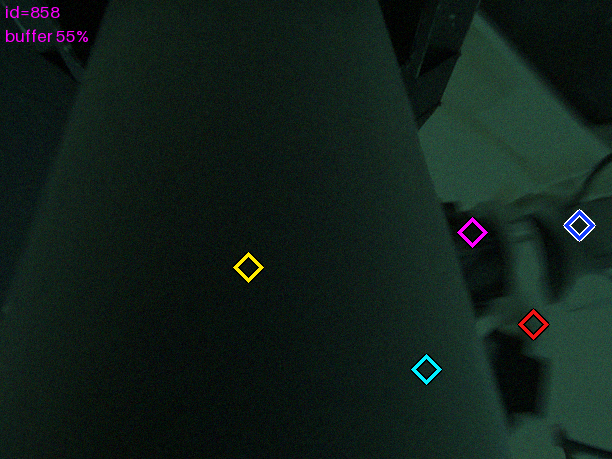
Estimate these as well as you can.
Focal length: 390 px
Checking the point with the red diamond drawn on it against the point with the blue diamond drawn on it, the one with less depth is the point with the red diamond drawn on it.
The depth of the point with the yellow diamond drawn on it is 0.040 m.
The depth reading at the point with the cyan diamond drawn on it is 0.040 m.
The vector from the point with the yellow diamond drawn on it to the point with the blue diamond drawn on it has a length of 0.224 m.
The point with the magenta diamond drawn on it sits 0.182 m from the camera.
